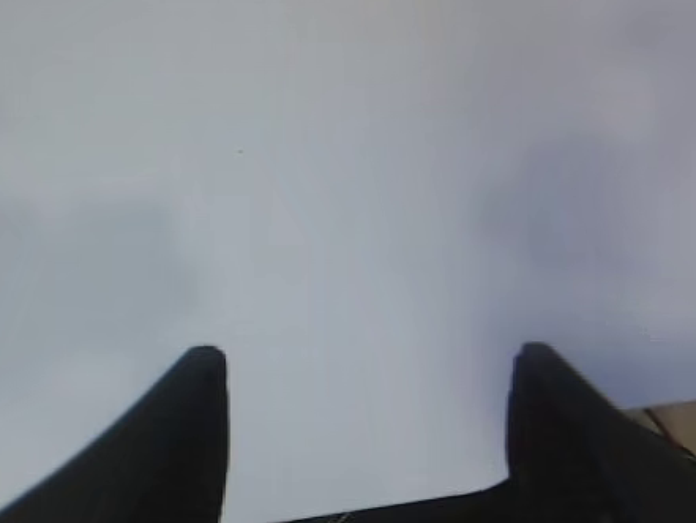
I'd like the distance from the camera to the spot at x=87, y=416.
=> 327 millimeters.
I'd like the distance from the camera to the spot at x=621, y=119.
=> 366 millimeters.
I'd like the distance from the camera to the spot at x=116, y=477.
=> 84 millimeters.
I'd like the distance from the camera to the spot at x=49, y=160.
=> 337 millimeters.
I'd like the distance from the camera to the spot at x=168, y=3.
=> 350 millimeters.
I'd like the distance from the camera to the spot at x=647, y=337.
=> 357 millimeters.
